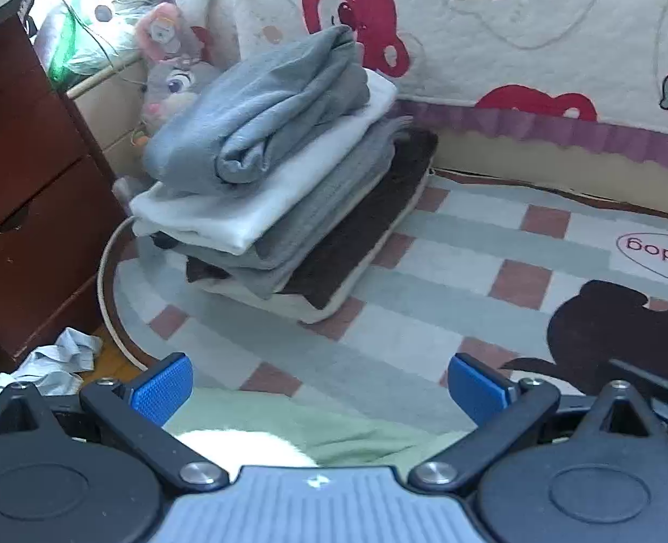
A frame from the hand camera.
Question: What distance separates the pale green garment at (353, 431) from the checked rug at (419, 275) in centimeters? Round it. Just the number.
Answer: 24

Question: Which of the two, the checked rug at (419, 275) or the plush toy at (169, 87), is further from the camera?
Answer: plush toy

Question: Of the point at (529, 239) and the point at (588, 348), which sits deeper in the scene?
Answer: point at (529, 239)

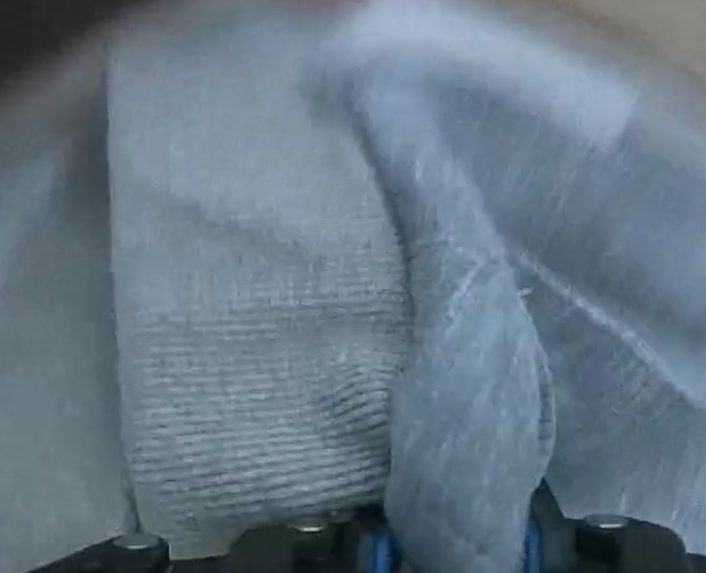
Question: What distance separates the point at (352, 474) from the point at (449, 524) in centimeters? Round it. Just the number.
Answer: 2

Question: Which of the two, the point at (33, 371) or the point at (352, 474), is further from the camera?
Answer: point at (33, 371)

